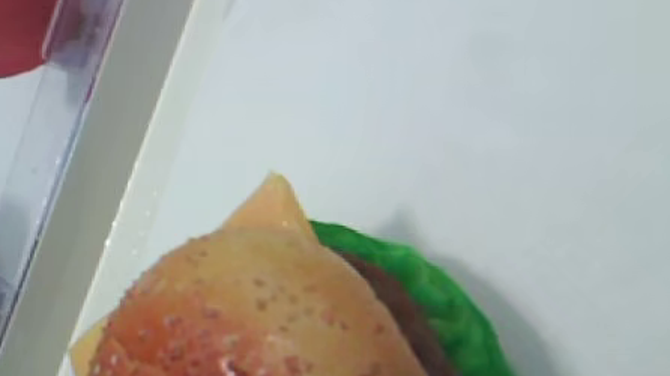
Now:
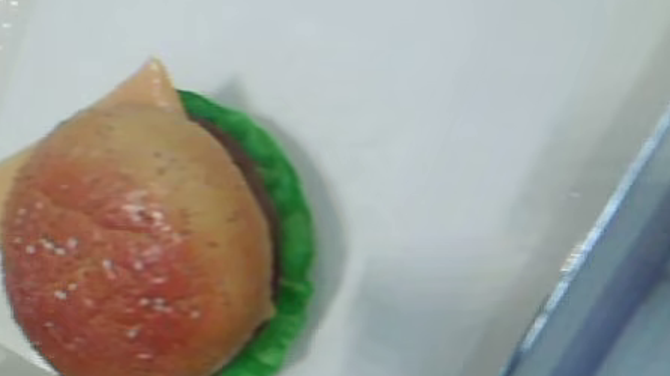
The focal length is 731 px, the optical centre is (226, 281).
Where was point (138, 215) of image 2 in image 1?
[228, 369]
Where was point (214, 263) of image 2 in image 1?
out of view
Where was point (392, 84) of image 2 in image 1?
[639, 193]
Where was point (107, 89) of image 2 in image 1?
hidden
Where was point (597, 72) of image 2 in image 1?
out of view
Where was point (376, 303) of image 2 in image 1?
out of view
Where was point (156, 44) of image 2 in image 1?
[307, 178]
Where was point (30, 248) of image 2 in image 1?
out of view
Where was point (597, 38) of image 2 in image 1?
out of view
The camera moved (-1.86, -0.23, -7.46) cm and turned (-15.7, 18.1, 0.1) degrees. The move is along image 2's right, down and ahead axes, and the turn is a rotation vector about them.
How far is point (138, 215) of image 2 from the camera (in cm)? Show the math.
Match in image 1: (228, 369)
Lens distortion: small
Without the rotation = (228, 369) rotated by (15.7, -18.1, -0.1) degrees = (-13, 165)
Disparity in x = -13 - 138 = -151 px
Pixels from centre = -13 - 226 = -239 px
Depth = (focal length * move right - pixels from centre * move ahead) / disparity = (731 * (-1.86) - (-239) * (-7.46)) / (-151) = (-1359.66 - 1782.94) / (-151) = -3142.6 / (-151) = 20.8 cm
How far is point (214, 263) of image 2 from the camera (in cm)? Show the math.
Match in image 1: out of view, so can't triangulate
Depth ~ 21.0 cm
